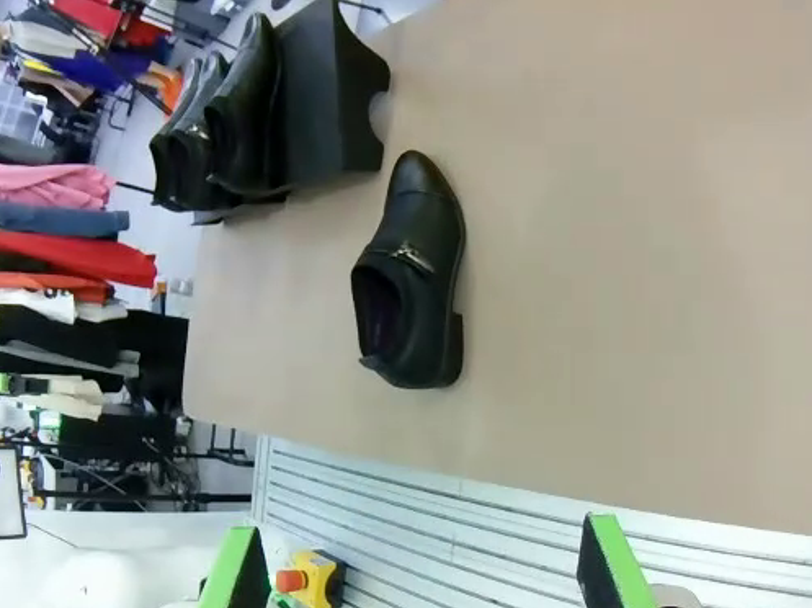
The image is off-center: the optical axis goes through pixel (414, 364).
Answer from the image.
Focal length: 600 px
<question>What is the camera-relative position of the loose shoe, in inches, with the axes x right, y down, z forward?</question>
<answer>-0.2, -3.4, 22.2</answer>
